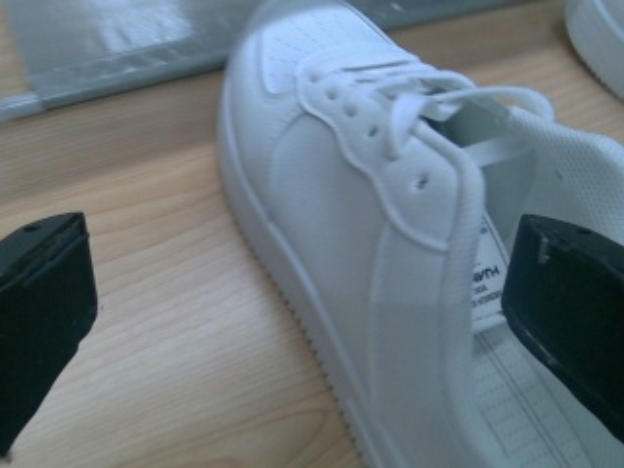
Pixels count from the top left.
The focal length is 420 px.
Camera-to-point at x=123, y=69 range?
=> 9.4 inches
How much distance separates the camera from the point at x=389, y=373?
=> 5.4 inches
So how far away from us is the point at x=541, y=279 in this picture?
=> 3.2 inches
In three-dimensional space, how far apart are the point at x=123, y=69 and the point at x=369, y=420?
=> 9.0 inches
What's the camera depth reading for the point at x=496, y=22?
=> 13.4 inches
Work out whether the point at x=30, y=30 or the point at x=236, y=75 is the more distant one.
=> the point at x=30, y=30
